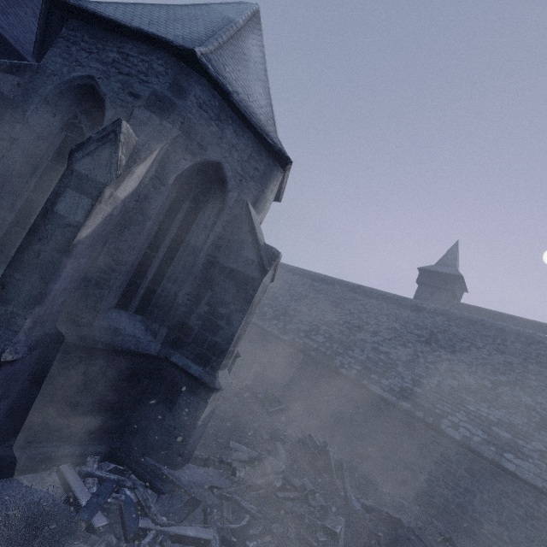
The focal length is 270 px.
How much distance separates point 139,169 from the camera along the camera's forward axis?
436cm

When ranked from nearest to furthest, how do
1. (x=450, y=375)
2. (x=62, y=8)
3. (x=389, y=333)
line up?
(x=62, y=8), (x=450, y=375), (x=389, y=333)

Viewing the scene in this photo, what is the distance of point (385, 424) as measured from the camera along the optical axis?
1162cm

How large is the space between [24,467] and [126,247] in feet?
12.8

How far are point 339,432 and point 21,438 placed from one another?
11.8 metres

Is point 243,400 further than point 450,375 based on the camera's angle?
No

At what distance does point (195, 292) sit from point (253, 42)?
6.83 m

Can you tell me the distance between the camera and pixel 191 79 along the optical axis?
4.92 metres

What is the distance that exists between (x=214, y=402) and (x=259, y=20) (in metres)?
10.4

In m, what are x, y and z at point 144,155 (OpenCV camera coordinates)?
(-1.97, -1.80, 4.19)

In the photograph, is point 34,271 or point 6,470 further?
point 6,470

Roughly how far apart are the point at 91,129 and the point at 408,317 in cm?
1807

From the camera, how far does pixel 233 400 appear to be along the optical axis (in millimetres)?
11242

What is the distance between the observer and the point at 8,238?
4.88 m

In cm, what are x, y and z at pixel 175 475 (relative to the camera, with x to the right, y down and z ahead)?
(-189, 390, 528)

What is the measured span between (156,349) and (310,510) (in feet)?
16.7

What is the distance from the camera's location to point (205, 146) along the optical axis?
536cm

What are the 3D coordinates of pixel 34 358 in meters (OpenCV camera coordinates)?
(-3.50, 1.24, 4.00)

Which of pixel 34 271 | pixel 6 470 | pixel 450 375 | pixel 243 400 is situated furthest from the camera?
pixel 450 375

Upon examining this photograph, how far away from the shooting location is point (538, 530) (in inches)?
318

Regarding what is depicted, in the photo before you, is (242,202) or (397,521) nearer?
(242,202)

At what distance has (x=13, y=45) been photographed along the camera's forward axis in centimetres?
662

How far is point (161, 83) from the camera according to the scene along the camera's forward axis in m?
4.75
